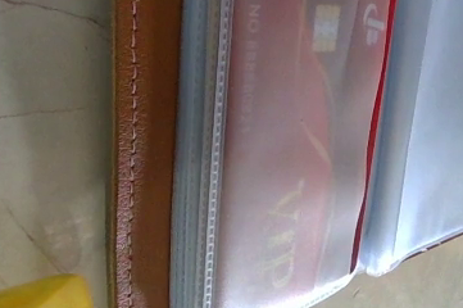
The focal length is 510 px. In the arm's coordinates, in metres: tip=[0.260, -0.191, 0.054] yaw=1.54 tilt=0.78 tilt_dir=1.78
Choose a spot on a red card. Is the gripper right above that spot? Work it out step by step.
Red card: at (299, 149)
Spot straight below the gripper: (215, 248)
Offset right in the image ≈ 0.023 m
Offset up in the image ≈ 0.018 m
Image right, in the arm's axes = (cos(yaw), sin(yaw)) = (cos(1.54), sin(1.54)) = (0.031, 1.000)
Image up, in the arm's axes = (-sin(yaw), cos(yaw)) = (-1.000, 0.031)
Move = offset right × image right + offset up × image up = 0.023 × (0.031, 1.000) + 0.018 × (-1.000, 0.031) = (-0.017, 0.024) m
Goal = tip + move = (0.260, -0.191) + (-0.017, 0.024) = (0.243, -0.167) m
Distance to move = √((-0.017)² + 0.024²) = 0.029 m
Lined up (within 0.02 m)? 0.029 ≥ 0.02, so no
